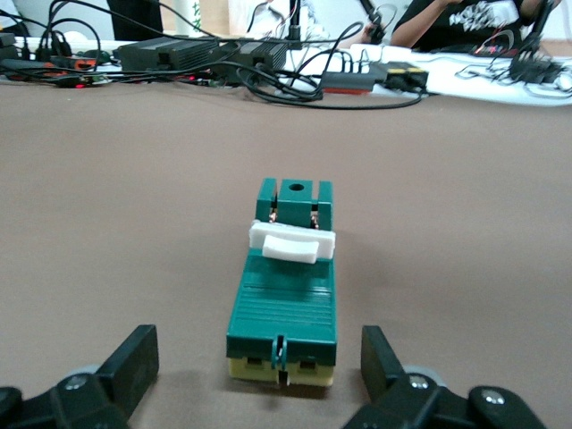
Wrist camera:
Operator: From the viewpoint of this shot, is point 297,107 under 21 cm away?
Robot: No.
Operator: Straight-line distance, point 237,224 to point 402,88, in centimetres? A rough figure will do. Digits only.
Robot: 51
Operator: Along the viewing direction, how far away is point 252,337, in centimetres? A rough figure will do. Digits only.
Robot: 13
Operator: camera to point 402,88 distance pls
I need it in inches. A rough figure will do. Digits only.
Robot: 25
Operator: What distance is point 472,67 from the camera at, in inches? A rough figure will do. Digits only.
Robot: 34
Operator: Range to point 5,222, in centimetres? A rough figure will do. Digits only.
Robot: 24
